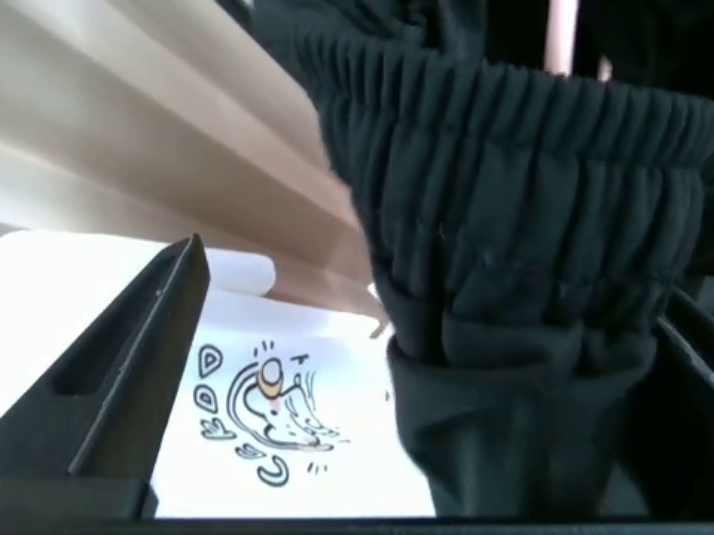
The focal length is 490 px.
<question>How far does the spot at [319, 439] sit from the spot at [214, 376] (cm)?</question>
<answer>about 16 cm</answer>
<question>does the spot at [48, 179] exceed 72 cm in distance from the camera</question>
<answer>no</answer>
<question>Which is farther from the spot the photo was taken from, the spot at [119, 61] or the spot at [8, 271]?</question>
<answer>the spot at [119, 61]</answer>
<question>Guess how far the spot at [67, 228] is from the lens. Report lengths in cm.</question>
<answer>about 50 cm</answer>
